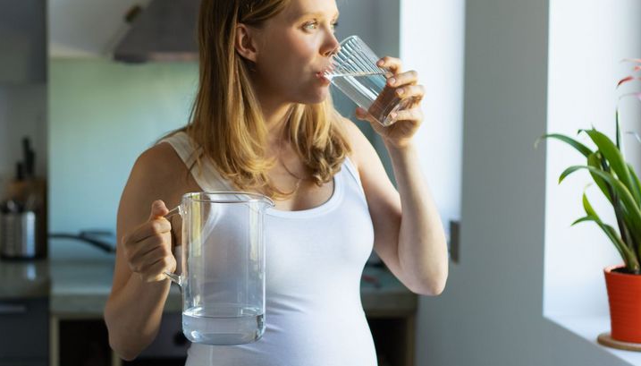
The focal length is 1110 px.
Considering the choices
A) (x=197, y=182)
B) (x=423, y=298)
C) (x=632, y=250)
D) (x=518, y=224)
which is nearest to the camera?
(x=197, y=182)

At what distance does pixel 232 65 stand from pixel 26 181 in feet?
7.21

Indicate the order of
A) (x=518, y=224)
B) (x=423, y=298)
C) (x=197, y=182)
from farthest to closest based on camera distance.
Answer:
(x=423, y=298), (x=518, y=224), (x=197, y=182)

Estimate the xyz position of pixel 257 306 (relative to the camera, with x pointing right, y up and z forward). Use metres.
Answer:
(-0.07, -0.14, 1.22)

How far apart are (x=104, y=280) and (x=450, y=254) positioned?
3.12 ft

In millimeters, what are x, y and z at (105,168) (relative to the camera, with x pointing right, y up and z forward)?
(-655, 44, 3353)

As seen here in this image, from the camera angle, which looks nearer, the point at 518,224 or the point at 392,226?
the point at 392,226

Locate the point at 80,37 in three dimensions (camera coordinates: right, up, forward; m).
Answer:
(-0.72, 0.44, 3.28)

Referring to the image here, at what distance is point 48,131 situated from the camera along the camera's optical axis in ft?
10.9

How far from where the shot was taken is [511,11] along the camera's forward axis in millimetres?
2166

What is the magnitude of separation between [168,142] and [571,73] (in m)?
0.81

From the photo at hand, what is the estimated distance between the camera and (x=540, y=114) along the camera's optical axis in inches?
78.9

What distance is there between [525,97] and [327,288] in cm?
78

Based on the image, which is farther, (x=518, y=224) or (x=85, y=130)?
(x=85, y=130)

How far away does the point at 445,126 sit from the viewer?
9.85ft

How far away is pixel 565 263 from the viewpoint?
6.53 feet

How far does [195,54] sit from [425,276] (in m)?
1.72

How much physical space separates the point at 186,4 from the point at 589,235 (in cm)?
152

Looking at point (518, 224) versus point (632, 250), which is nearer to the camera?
point (632, 250)

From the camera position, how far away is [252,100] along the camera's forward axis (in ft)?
4.87

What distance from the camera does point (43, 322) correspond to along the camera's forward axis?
297cm

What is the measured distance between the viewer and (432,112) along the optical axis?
9.81 ft

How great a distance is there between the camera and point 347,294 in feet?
4.91
